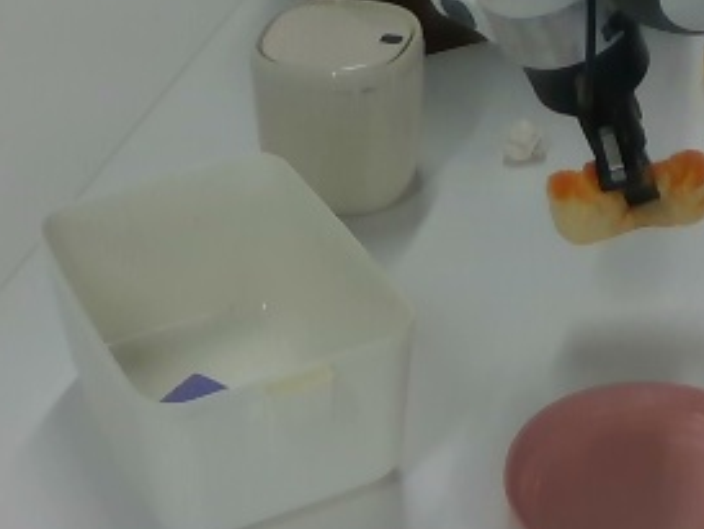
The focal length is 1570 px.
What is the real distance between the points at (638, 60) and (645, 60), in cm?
1.3
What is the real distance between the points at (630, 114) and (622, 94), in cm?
3.8
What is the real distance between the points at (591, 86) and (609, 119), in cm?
3.3
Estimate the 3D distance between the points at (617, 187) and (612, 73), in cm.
7.8
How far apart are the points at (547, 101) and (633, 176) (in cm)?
7.1
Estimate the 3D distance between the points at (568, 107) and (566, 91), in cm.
1.6
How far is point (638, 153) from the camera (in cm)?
102.9
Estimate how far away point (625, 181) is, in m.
0.985
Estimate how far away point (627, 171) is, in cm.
98.6
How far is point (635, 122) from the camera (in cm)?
100.4
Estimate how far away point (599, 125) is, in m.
0.979
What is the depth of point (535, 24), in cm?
90.3
